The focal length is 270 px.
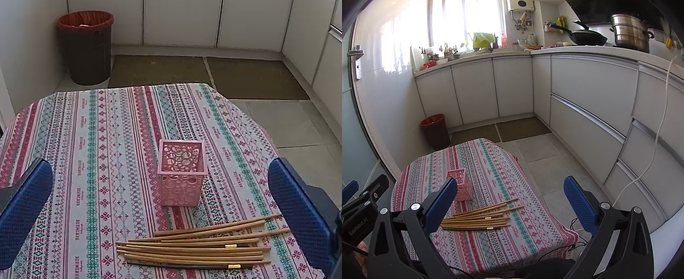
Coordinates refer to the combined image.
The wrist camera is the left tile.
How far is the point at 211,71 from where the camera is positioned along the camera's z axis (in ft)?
4.400

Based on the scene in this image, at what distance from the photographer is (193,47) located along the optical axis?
138.4cm

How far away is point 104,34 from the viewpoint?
3.462ft

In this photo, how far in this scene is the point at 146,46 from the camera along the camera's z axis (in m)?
1.365

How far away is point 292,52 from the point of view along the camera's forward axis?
127.8 cm

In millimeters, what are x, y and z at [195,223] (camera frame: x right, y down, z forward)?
(43, 149, 455)

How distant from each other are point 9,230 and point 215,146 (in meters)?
0.540

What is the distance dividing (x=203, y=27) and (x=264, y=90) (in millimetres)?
459

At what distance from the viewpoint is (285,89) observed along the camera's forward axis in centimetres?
125.8

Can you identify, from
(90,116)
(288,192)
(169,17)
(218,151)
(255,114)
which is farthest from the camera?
(169,17)

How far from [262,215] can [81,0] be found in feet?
4.062

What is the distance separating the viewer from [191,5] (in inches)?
47.35

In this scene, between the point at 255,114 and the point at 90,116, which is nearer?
the point at 90,116

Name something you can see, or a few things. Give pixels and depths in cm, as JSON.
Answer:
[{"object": "chopsticks", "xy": [198, 245], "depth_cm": 41.8}, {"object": "table", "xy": [76, 151], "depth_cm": 55.5}, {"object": "upright pink holder", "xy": [181, 172], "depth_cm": 40.6}]

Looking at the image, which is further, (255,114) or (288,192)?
(255,114)

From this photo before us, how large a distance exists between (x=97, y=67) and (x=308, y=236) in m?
1.194

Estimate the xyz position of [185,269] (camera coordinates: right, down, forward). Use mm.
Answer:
(24, 211, 392)

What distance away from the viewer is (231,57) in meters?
1.436
